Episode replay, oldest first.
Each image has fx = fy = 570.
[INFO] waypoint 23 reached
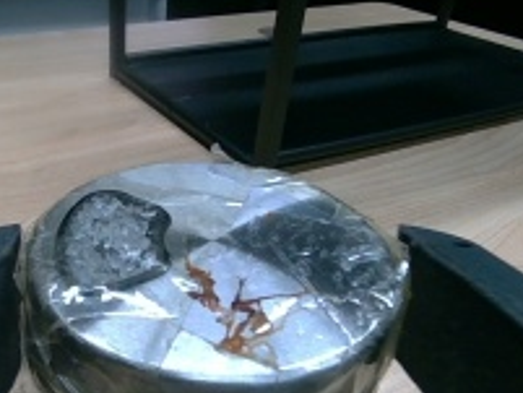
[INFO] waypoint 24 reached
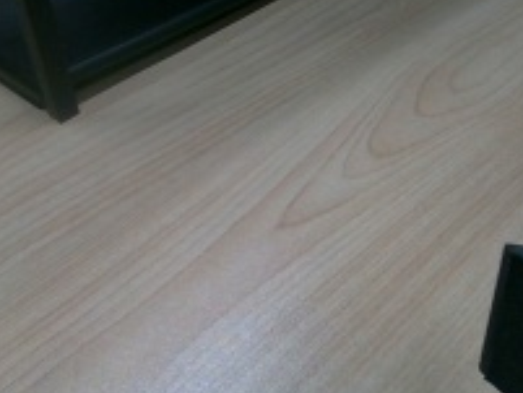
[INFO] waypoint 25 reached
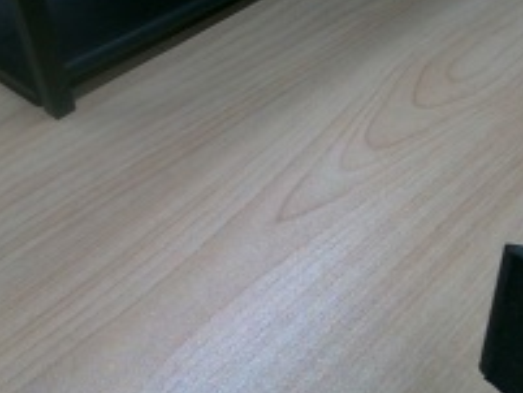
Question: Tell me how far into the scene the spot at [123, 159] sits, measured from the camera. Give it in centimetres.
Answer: 19.8cm

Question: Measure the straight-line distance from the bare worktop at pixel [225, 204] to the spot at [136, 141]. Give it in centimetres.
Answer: 4.9cm

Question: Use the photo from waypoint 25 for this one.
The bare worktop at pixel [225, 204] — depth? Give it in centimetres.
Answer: 18.0cm

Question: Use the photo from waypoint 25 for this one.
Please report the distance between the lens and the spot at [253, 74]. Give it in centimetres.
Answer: 23.9cm

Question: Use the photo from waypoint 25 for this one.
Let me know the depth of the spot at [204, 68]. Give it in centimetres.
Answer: 24.3cm

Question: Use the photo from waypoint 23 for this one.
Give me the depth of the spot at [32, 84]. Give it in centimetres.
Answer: 36.3cm

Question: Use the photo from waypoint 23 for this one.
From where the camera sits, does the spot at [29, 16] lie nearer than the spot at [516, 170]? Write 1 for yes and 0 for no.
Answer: 0

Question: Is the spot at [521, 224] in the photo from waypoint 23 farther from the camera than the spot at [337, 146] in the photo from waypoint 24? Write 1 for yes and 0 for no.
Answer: 1

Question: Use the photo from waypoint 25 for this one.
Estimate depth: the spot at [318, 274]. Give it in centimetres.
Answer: 15.8cm

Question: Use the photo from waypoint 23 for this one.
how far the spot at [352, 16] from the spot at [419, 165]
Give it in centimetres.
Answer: 36.5cm

